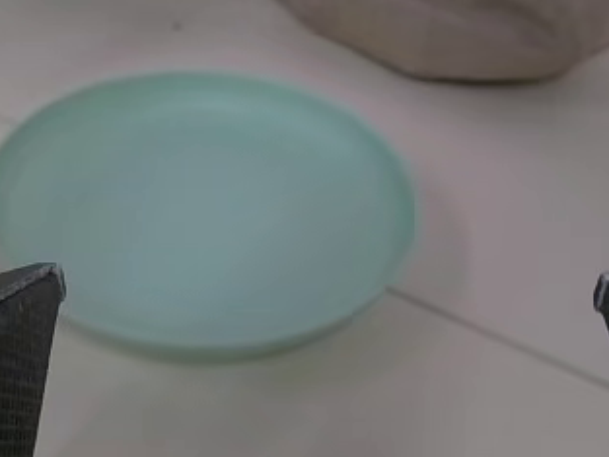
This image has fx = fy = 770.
the point at column 257, row 131 vs the point at column 168, row 255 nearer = point at column 168, row 255
range to the point at column 304, row 0 (inches) = 20.6
the point at column 376, row 8 camera range (inches) = 19.4
